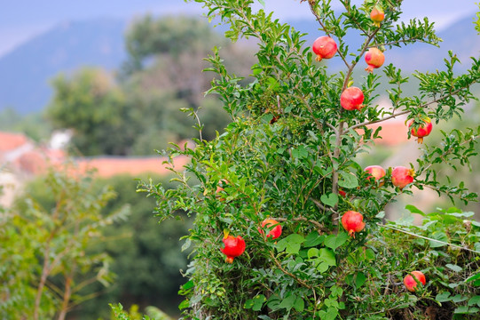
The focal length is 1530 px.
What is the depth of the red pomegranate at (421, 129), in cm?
476.6
